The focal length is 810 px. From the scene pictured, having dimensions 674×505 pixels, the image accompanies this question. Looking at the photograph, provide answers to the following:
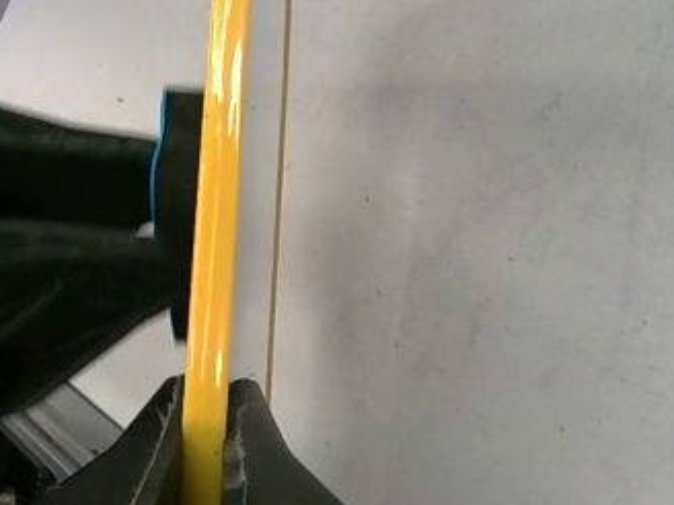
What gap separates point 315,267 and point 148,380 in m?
0.14

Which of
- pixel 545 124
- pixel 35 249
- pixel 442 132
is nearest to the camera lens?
pixel 35 249

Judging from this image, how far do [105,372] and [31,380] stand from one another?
1.154 feet

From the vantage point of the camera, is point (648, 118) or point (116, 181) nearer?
point (116, 181)

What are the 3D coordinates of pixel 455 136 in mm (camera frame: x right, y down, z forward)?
(62, -62, 449)

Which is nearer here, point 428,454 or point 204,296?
point 204,296

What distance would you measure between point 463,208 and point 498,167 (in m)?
0.03

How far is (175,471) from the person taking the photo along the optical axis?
10.8 centimetres

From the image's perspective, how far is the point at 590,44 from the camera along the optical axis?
42.1 cm

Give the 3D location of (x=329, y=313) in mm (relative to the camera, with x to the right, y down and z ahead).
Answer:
(-5, 35, 460)

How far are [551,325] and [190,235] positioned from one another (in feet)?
0.80

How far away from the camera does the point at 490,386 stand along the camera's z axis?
0.39m

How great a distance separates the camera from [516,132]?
1.408ft

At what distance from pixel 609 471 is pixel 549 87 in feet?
0.63

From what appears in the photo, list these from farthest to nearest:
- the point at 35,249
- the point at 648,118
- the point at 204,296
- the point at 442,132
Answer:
1. the point at 442,132
2. the point at 648,118
3. the point at 35,249
4. the point at 204,296

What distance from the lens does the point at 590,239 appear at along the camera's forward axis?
0.39m

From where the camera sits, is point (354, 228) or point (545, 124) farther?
point (354, 228)

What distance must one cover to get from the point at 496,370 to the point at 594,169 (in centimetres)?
10.6

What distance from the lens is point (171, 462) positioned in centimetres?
10.2

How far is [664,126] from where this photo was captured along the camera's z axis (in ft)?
1.27

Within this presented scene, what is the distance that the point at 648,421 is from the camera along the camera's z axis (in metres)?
0.35

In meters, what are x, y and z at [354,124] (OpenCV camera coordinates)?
(0.009, -0.076, 0.492)

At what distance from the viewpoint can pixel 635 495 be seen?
0.34 meters
